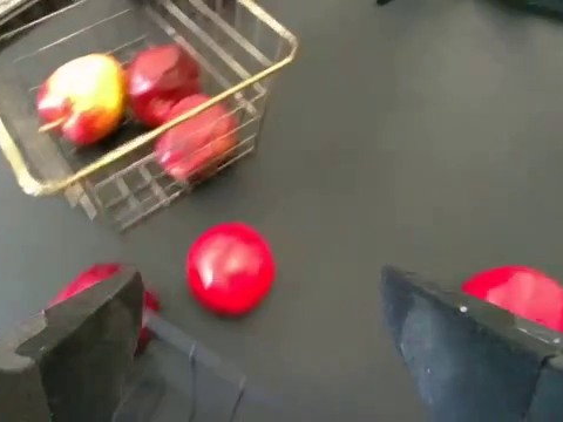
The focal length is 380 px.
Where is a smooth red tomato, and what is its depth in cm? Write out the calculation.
Location: (230, 258)
Edge pixels: (199, 299), (262, 236)
Span in pixels = sqrt((262 - 199)^2 + (299 - 236)^2) = 89 px
Real span: about 6.7 cm
Distance = focal length * real span / span in pixels = 380 * 6.7 / 89 = 28.6 cm
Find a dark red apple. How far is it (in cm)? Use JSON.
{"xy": [196, 144], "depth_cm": 33.1}
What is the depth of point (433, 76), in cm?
44.0
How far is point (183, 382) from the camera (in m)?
0.29
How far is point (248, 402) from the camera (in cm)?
28.1
